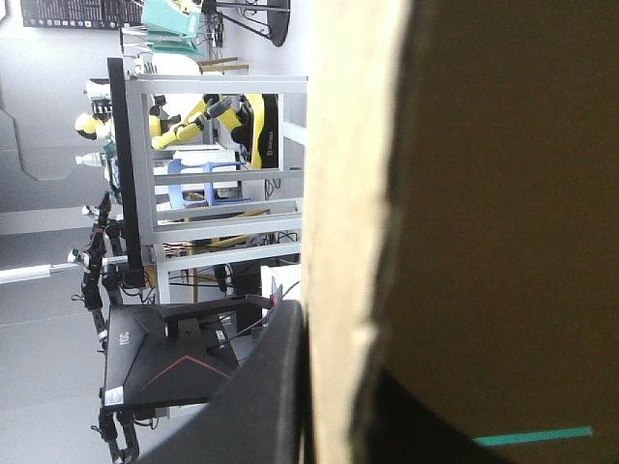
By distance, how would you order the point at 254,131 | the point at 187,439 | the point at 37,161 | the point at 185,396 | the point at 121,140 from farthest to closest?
the point at 37,161, the point at 254,131, the point at 121,140, the point at 185,396, the point at 187,439

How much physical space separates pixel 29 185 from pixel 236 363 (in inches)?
174.00

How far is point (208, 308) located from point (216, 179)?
1576 mm

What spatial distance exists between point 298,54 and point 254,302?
195.6 cm

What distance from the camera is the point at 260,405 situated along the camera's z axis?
7.3cm

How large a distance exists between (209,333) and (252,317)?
208mm

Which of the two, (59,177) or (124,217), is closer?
(124,217)

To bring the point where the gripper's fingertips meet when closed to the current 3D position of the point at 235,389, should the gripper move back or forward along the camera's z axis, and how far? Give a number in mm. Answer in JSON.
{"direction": "back", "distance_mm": 42}

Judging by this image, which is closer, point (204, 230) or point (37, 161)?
point (204, 230)

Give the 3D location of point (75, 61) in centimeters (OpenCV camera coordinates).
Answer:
(-228.8, -146.6, 481.5)

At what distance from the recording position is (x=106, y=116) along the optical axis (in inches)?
119.87

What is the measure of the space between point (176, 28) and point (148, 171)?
1.79 m

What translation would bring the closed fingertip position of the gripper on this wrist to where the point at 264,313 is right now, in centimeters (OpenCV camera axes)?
(-14.8, 34.5, 158.4)

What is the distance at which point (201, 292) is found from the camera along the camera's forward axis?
8.086 ft

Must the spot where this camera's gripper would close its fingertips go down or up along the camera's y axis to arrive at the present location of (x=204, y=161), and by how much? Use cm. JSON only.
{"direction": "up", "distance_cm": 42.3}

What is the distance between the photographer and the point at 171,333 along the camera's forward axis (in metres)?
1.45

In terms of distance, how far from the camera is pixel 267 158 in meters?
3.40

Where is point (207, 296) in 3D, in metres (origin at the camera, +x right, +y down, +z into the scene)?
(-0.501, 0.451, 2.445)

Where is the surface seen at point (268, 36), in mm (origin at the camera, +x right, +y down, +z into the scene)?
(-274, -1270, 3542)

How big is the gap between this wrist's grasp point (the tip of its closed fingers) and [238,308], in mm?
1545

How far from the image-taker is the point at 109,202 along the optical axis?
2.26 meters

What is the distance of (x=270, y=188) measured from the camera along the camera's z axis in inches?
147.63

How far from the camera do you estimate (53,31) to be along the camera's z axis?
472.4 cm

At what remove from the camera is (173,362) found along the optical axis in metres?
1.35

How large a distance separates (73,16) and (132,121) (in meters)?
3.84

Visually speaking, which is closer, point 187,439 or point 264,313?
point 187,439

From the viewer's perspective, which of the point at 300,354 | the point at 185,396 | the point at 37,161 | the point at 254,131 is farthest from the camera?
the point at 37,161
